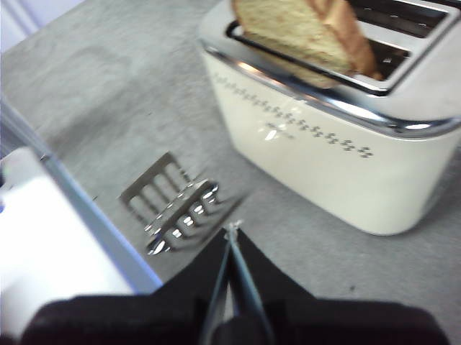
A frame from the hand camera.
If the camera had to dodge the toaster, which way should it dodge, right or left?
left
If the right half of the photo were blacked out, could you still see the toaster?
no
